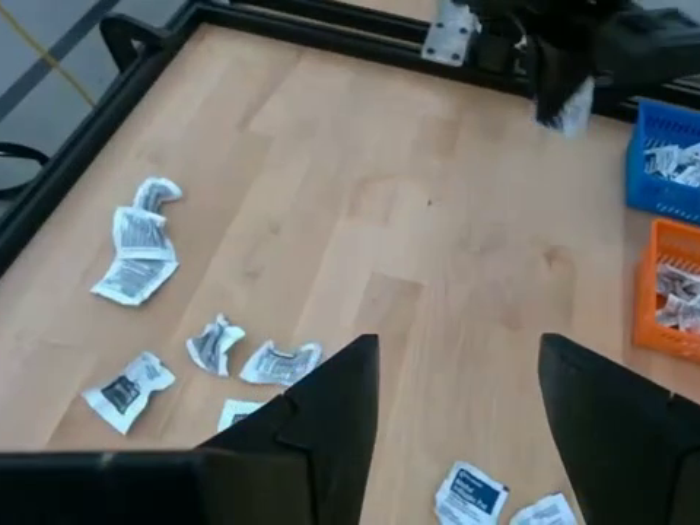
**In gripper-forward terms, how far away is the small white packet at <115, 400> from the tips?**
0.198 meters.

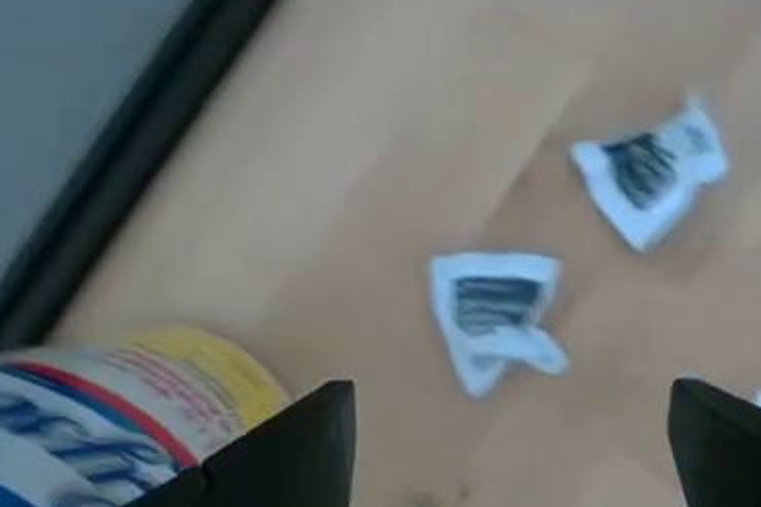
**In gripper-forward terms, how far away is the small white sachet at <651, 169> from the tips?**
0.147 meters.

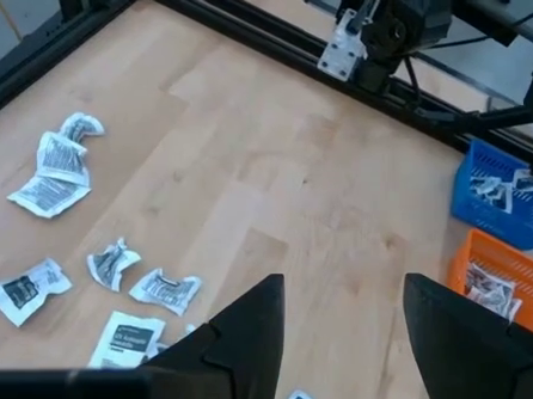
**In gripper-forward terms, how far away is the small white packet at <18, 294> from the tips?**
0.190 meters.

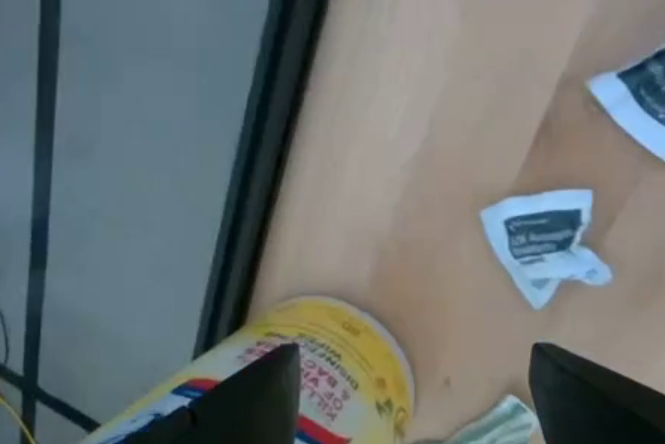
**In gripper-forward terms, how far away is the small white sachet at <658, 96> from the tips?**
0.103 meters.

